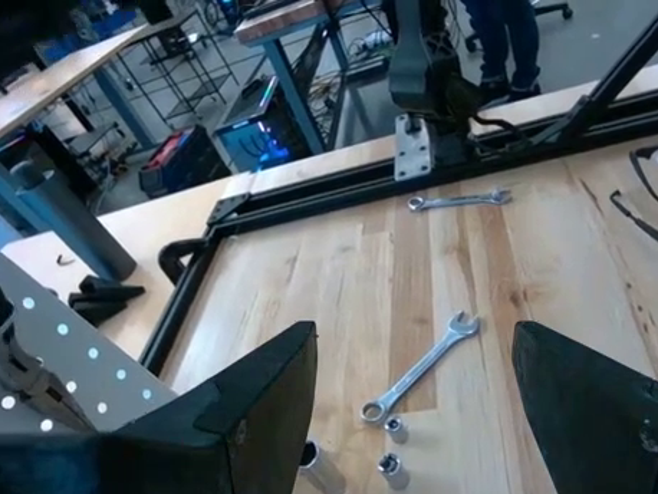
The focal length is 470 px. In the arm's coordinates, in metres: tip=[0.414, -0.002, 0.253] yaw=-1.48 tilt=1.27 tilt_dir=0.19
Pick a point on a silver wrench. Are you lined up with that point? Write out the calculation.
Silver wrench: at (460, 329)
Spot straight below the gripper: below the image
Error right in the image: about -0.015 m
Error up in the image: about 0.225 m
Image right, in the arm's axes = (cos(yaw), sin(yaw)) = (cos(-1.48), sin(-1.48)) = (0.091, -0.996)
Image up, in the arm's axes = (-sin(yaw), cos(yaw)) = (0.996, 0.091)
Move = error right * image right + error up * image up = -0.015 * (0.091, -0.996) + 0.225 * (0.996, 0.091) = (0.223, 0.035) m
Target = tip + move = (0.414, -0.002) + (0.223, 0.035) = (0.637, 0.033) m
Distance to move = sqrt(0.223^2 + 0.035^2) = 0.226 m
Lined up (within 0.02 m)? 0.226 >= 0.02, so no
